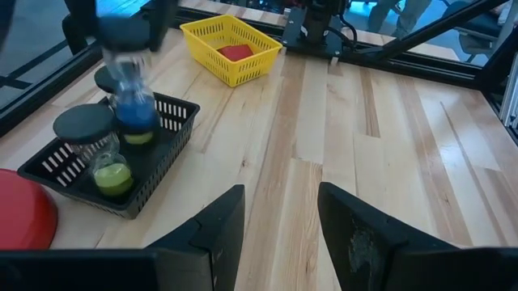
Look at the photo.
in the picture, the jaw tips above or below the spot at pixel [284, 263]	above
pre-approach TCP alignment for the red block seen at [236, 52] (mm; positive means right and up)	-55, 56
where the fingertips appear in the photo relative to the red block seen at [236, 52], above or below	below
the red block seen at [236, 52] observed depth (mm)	474
